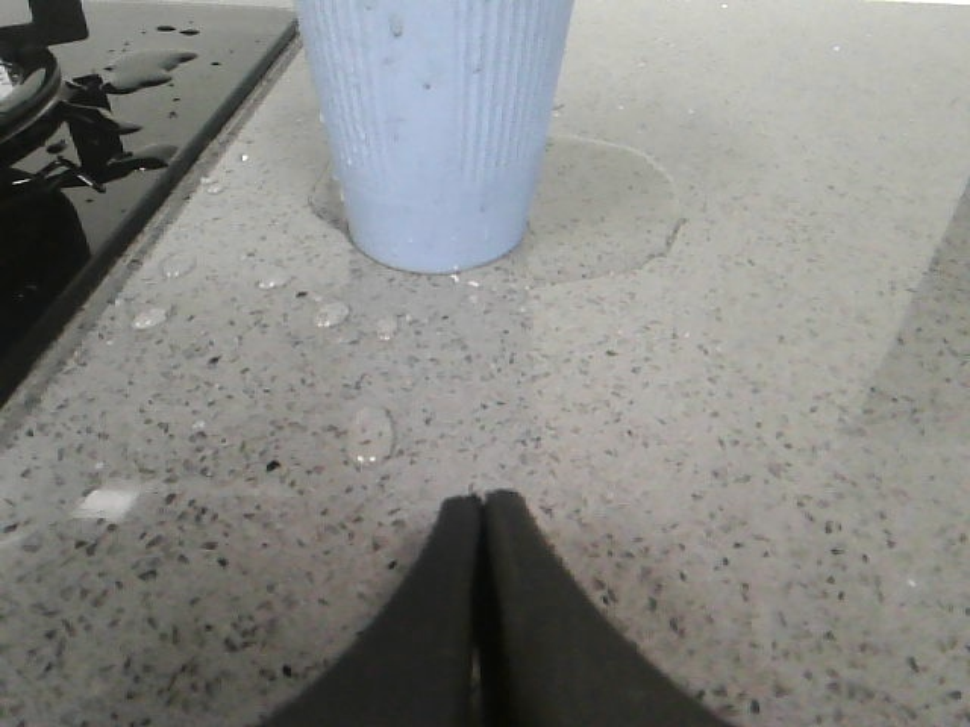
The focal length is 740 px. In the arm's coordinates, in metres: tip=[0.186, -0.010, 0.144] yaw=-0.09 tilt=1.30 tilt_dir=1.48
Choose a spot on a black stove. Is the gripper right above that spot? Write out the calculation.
Black stove: pixel (118, 90)
Where the gripper would land: (497, 638)
Gap right in the image ≈ -0.149 m
Gap up in the image ≈ 0.238 m
Image right, in the arm's axes = (cos(yaw), sin(yaw)) = (cos(-0.09), sin(-0.09)) = (0.996, -0.090)
Image up, in the arm's axes = (-sin(yaw), cos(yaw)) = (0.090, 0.996)
Move = gap right × image right + gap up × image up = -0.149 × (0.996, -0.090) + 0.238 × (0.090, 0.996) = (-0.127, 0.250) m
New position = tip + move = (0.186, -0.010) + (-0.127, 0.250) = (0.059, 0.240) m
Length of the move = √((-0.127)² + 0.250²) = 0.280 m
Lined up (within 0.02 m)? 0.280 ≥ 0.02, so no
